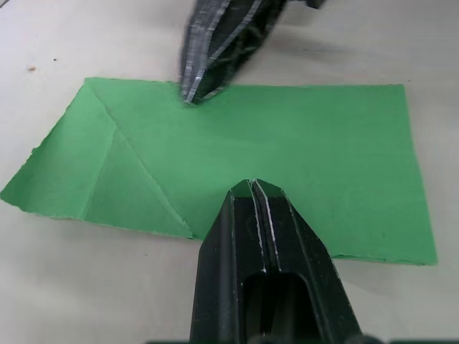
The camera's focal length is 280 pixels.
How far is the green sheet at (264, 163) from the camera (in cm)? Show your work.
Actual size ~ 15.1 cm
Edges: (38, 148), (420, 175)
Size in pixels = sqrt((420 - 38)**2 + (175 - 148)**2) = 383 px
Depth = focal length * actual size / size in pixels = 280 * 15.1 / 383 = 11.0 cm
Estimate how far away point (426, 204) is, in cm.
9.2
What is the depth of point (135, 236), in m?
0.099
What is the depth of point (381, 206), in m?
0.093
